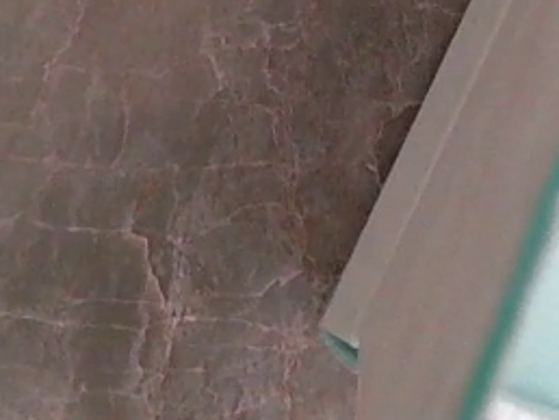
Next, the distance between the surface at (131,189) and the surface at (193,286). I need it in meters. 0.027
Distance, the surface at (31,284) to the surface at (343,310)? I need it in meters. 0.072
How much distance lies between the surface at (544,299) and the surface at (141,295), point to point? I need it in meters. 0.099
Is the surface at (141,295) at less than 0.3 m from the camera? Yes.
